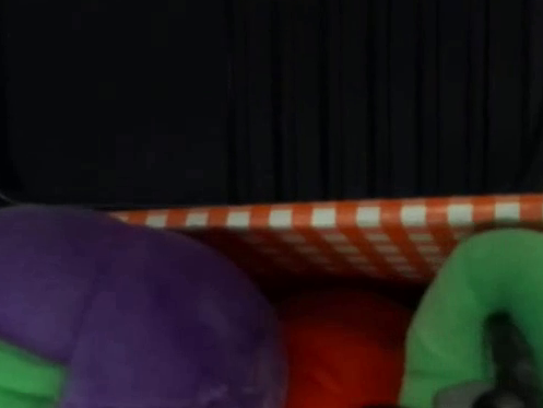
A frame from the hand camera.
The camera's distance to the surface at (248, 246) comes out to 21.2 centimetres.
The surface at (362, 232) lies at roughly 19.2 centimetres from the camera.
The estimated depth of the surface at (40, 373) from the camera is 15.9 centimetres.
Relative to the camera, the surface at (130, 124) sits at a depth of 32.2 centimetres.
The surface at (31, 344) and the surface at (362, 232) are 7.6 centimetres apart.
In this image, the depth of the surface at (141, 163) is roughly 32.1 centimetres.
